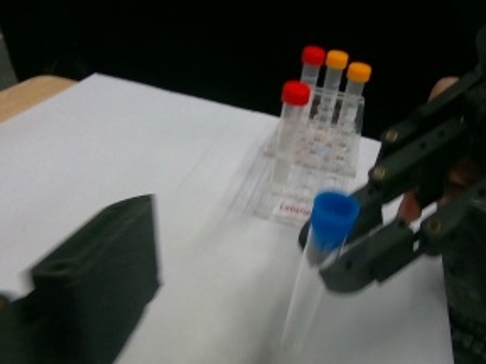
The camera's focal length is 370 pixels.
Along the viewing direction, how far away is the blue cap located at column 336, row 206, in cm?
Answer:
14.5 cm
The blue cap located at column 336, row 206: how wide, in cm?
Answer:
1.5 cm
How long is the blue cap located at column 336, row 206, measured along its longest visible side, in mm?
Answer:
22 mm
